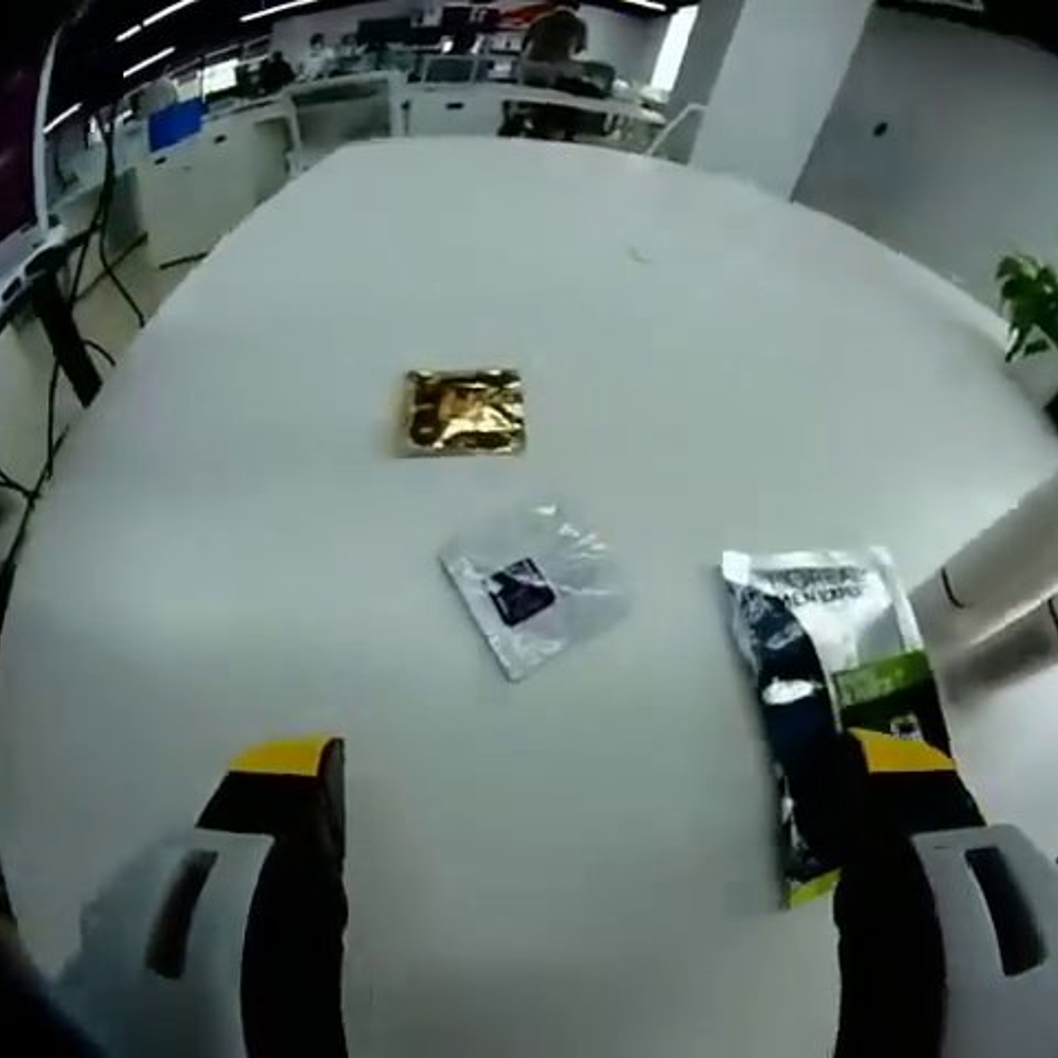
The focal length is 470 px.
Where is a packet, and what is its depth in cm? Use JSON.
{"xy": [829, 684], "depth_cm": 18.1}
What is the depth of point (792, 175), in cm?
204.0
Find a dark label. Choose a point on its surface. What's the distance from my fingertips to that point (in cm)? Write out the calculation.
Where the fingertips would meet: pixel (582, 707), depth ≈ 12.4 cm
Dark label: pixel (532, 587), depth ≈ 18.4 cm
Ahead = object depth - fingertip depth = 18.4 - 12.4 = 6.0 cm
Right of the fingertips ≈ -2.1 cm
Down from the fingertips ≈ -2.7 cm
Distance = √(ahead² + right² + down²) = √(6.0² + (-2.1)² + (-2.7)²) = 6.9 cm
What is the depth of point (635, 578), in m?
0.20
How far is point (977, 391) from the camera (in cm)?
46.0
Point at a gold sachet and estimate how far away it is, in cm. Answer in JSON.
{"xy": [463, 413], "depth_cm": 22.8}
